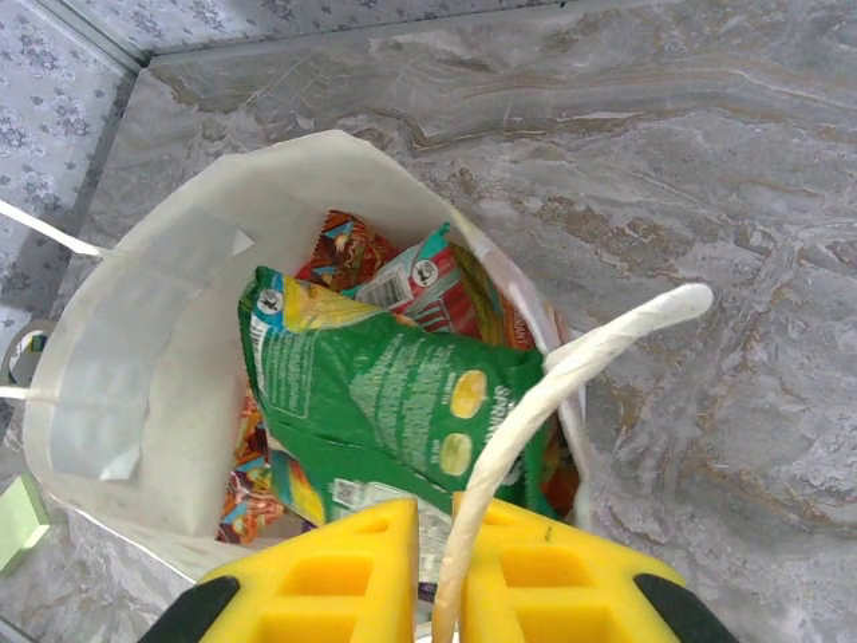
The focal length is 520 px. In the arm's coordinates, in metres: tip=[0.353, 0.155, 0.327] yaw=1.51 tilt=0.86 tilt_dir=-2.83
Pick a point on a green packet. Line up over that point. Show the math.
Green packet: at (388, 402)
Spot straight below the gripper: (610, 506)
Error right in the image ≈ -0.053 m
Error up in the image ≈ 0.040 m
Image right, in the arm's axes = (cos(yaw), sin(yaw)) = (cos(1.51), sin(1.51)) = (0.061, 0.998)
Image up, in the arm's axes = (-sin(yaw), cos(yaw)) = (-0.998, 0.061)
Move = error right * image right + error up * image up = -0.053 * (0.061, 0.998) + 0.040 * (-0.998, 0.061) = (-0.043, -0.050) m
Target = tip + move = (0.353, 0.155) + (-0.043, -0.050) = (0.310, 0.105) m
Distance to move = sqrt((-0.043)^2 + (-0.050)^2) = 0.066 m
Lined up before the move (within 0.02 m)? 0.066 >= 0.02, so no
